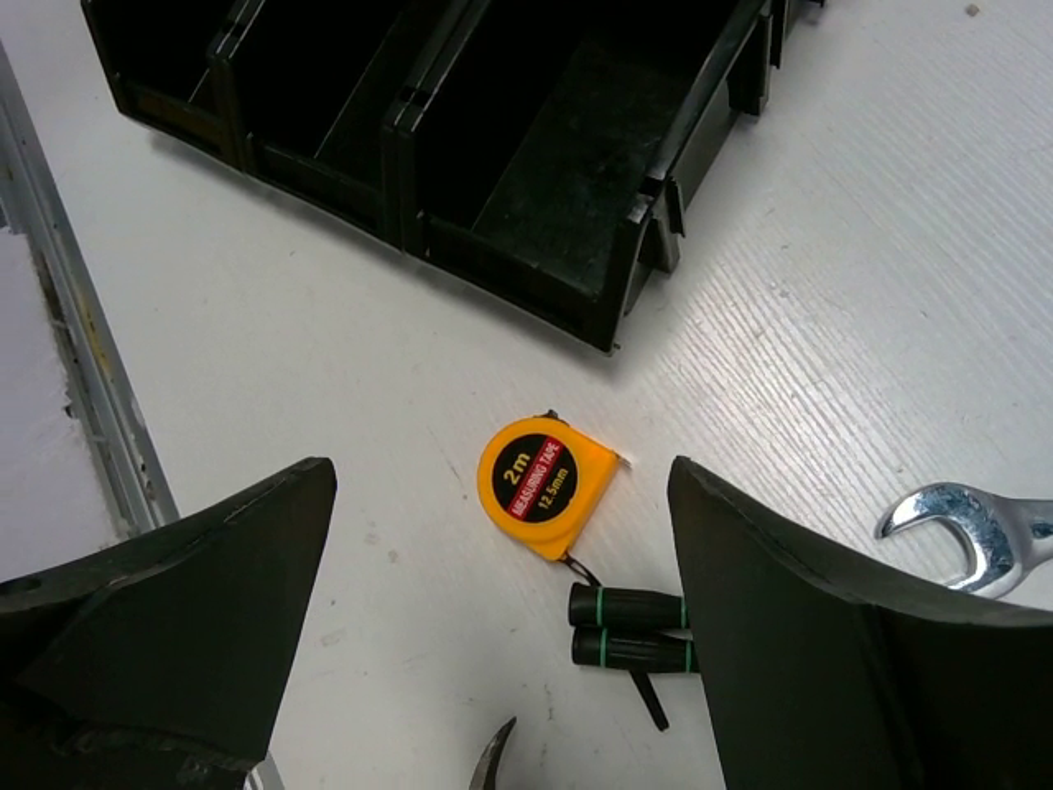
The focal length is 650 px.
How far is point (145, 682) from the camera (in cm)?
7.8
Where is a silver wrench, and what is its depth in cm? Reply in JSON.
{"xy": [1004, 534], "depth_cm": 24.7}
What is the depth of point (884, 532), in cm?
25.9
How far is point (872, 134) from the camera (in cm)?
29.6
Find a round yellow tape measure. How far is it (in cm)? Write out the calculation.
Location: (547, 476)
Edges: (487, 445), (591, 512)
Apparent size = √((591 - 487)² + (512 - 445)²) = 124 px
True size ≈ 5.6 cm
Depth = focal length × true size / apparent size = 650 × 5.6 / 124 = 29.4 cm
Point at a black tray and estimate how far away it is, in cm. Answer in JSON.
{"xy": [528, 144], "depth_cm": 34.6}
